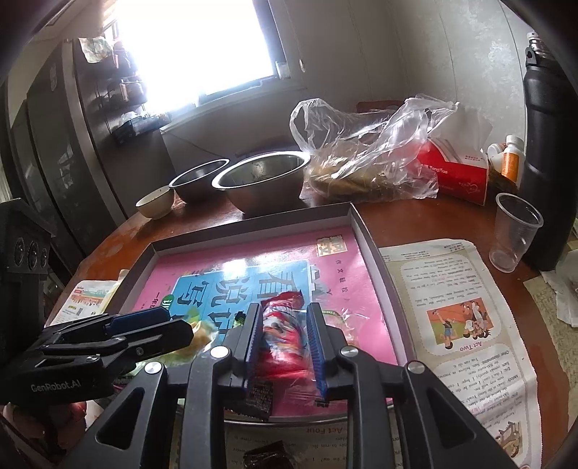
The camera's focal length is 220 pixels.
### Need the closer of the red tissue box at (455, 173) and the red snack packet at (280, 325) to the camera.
red snack packet

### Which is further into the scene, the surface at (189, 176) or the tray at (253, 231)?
surface at (189, 176)

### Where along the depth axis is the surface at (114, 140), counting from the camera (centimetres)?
70.8

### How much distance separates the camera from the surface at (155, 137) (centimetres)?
103.2

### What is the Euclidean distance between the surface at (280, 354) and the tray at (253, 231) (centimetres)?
19.8

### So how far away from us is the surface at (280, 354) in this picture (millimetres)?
111

